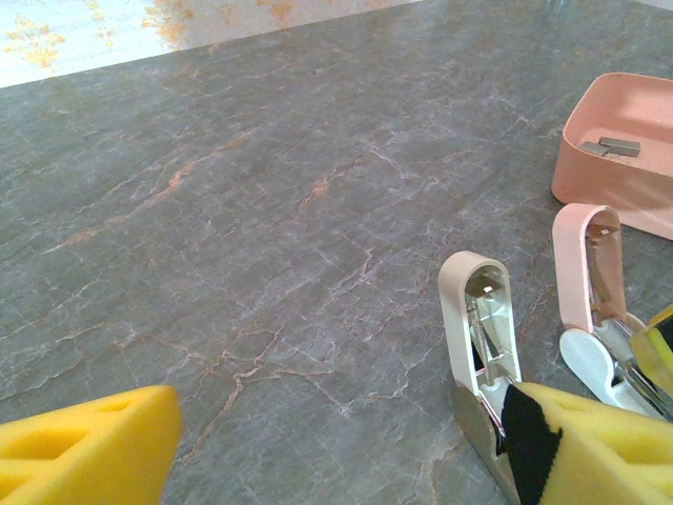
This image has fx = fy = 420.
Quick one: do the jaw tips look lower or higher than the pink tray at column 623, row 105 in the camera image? lower
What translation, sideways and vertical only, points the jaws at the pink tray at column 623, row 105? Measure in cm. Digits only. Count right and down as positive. +22.2, -3.7
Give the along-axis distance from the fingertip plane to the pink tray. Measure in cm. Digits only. 27.2
